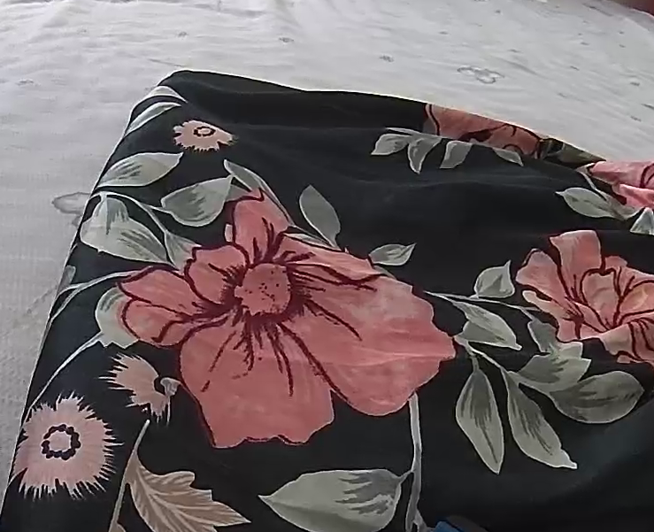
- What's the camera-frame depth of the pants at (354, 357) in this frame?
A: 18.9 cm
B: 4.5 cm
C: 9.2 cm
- A
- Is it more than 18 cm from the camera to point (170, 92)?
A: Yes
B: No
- A
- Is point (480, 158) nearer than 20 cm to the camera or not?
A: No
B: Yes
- A
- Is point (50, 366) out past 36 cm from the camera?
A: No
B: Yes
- A
